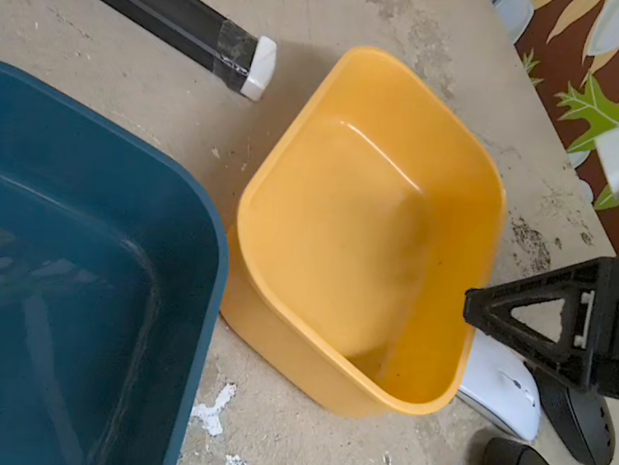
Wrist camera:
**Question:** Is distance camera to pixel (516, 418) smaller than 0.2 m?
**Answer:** no

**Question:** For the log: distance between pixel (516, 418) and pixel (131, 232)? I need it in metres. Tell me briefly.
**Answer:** It's about 0.300 m.

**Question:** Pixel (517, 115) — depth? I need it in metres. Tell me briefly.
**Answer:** It's roughly 0.668 m from the lens.

